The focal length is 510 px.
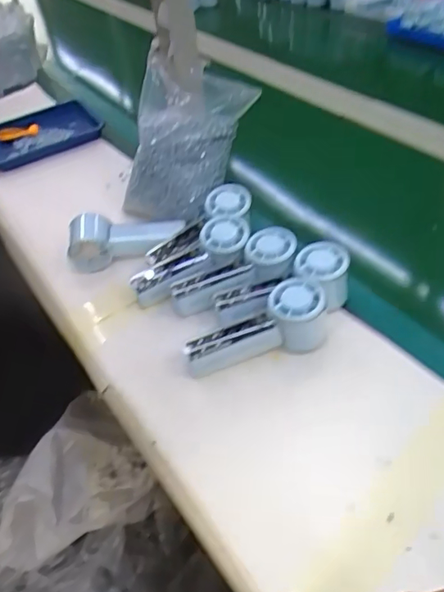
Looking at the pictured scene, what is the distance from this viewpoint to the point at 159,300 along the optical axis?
606 millimetres

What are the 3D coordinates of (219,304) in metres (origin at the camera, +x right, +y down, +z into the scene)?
(-0.003, 0.008, 0.560)

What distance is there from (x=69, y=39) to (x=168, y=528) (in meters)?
2.307

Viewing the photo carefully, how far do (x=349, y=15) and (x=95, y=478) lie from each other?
3.994 ft

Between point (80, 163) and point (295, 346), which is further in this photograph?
point (80, 163)

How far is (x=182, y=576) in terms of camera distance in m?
1.055

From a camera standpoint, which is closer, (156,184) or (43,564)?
(156,184)

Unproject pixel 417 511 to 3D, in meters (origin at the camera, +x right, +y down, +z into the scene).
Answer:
(0.156, 0.171, 0.412)

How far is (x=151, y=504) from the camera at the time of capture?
1.164m

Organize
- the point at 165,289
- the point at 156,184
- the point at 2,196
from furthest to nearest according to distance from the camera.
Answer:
the point at 2,196
the point at 156,184
the point at 165,289

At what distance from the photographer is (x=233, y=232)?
1.956 feet

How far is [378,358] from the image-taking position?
525mm

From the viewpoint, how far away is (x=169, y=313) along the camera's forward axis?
599 mm

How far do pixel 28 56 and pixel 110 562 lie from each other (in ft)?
3.545

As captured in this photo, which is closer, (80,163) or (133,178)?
(133,178)

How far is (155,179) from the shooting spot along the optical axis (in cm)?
67.6

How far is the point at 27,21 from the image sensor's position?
1.042m

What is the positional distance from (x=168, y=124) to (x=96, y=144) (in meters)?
0.255

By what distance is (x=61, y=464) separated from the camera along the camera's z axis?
1.192 meters

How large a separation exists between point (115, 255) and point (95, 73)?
2057 millimetres

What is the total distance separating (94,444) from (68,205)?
0.624 metres

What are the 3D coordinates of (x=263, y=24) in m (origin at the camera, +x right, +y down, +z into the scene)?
(0.118, -0.775, 1.427)

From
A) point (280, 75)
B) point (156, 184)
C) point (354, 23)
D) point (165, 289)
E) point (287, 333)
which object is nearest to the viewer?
point (287, 333)
